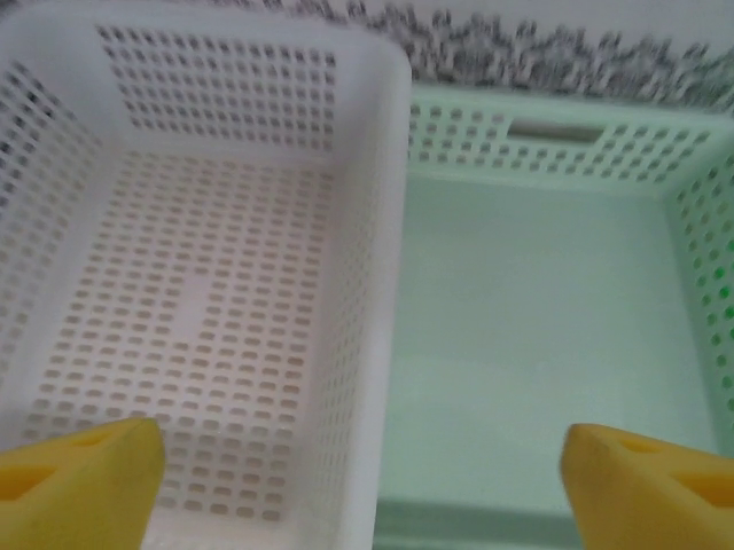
Starting at the middle of the photo, does the path to the pale green basket at x=539, y=322 head towards or away from the right border?
towards
Which half of the picture (left or right) would you mask so that the part of the pale green basket at x=539, y=322 disappears?
right
